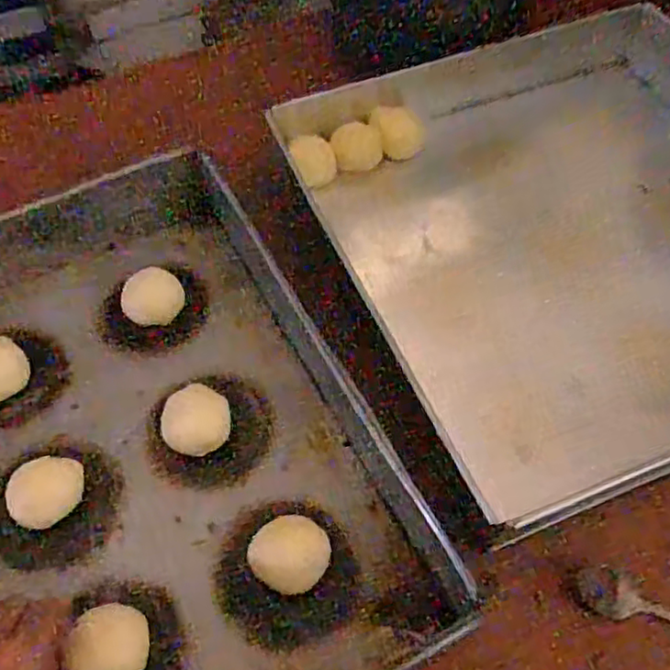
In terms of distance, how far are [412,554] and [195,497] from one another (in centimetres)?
15.4

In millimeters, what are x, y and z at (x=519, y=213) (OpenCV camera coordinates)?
(153, -101, 536)

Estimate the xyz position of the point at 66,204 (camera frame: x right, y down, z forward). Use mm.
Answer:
(-215, -105, 519)

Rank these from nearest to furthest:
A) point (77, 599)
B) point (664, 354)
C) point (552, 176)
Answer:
point (77, 599)
point (664, 354)
point (552, 176)

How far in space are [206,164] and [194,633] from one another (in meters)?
0.340

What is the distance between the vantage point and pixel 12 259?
20.26 inches

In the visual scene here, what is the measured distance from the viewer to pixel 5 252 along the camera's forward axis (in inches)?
20.27

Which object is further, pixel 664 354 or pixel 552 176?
pixel 552 176

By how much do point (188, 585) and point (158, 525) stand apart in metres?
0.046

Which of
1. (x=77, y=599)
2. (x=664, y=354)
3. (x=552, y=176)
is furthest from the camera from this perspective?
(x=552, y=176)

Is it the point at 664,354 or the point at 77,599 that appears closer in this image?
the point at 77,599

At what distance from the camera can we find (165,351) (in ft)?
1.670

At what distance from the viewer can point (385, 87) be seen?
57.2 centimetres

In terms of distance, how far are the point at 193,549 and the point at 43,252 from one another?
0.266 metres

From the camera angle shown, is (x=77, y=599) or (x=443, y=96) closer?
(x=77, y=599)

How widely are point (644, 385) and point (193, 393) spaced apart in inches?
13.04

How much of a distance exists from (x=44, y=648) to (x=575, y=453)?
15.43 inches

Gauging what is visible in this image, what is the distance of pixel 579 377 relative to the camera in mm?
518

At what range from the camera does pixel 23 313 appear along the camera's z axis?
20.10 inches

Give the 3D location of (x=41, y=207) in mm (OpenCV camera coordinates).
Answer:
(-237, -103, 524)

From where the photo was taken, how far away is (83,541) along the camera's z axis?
43.0 cm

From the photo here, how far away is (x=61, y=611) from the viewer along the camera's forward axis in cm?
39.2

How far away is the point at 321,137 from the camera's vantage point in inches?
23.49
